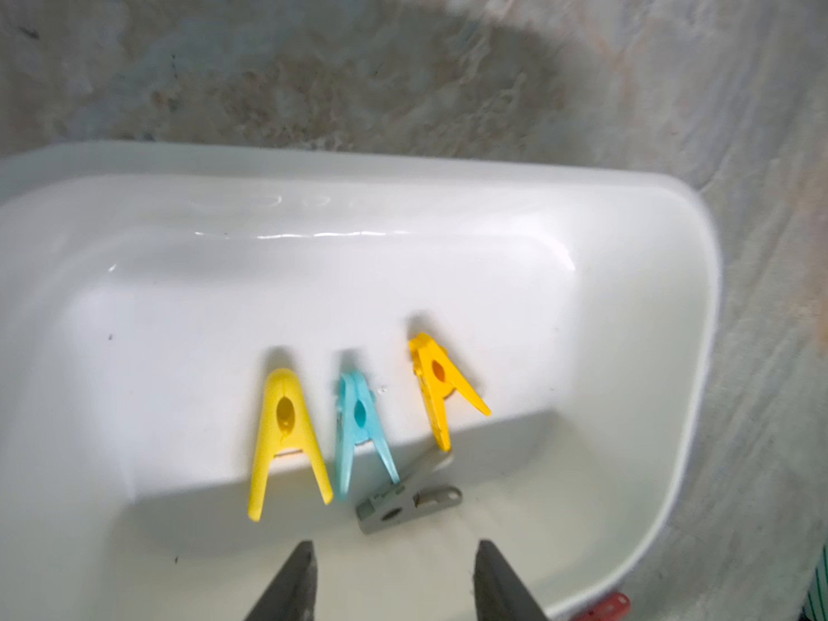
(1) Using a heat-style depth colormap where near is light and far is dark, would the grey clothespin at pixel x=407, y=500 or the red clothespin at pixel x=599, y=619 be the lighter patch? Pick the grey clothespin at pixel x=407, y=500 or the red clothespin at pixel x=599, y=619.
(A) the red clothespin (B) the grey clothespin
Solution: (B)
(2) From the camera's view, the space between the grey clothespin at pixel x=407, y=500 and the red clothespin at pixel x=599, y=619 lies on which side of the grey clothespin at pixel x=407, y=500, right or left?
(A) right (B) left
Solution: (A)
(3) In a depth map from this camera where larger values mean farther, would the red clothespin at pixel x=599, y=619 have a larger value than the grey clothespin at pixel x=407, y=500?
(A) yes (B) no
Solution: (A)
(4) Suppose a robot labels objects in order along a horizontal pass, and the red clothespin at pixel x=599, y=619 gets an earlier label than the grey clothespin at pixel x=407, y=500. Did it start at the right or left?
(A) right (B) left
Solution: (A)
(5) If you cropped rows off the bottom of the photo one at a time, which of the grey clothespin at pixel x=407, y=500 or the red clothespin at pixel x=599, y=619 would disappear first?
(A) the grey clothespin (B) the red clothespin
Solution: (B)
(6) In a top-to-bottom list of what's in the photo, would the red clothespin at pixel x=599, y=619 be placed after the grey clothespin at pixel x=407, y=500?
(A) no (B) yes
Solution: (B)
